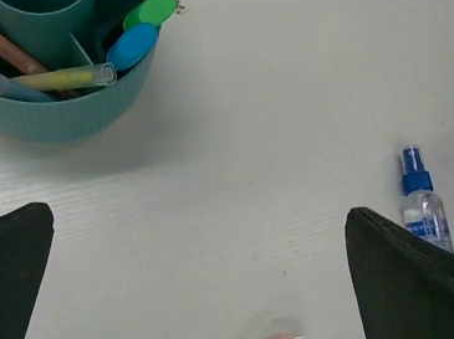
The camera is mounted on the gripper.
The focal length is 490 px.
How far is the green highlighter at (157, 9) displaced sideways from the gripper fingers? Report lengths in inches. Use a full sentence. To line the gripper up with the green highlighter at (157, 9), it needs to move 1 inch to the left.
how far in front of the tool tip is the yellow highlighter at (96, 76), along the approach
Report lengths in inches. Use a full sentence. Counting only the direction the gripper points, the yellow highlighter at (96, 76) is ahead of the jaw tips by 5 inches.
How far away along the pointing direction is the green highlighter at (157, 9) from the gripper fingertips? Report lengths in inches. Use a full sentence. The along-axis distance from the fingertips to the green highlighter at (157, 9) works out to 7 inches.
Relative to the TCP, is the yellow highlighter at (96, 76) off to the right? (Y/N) N
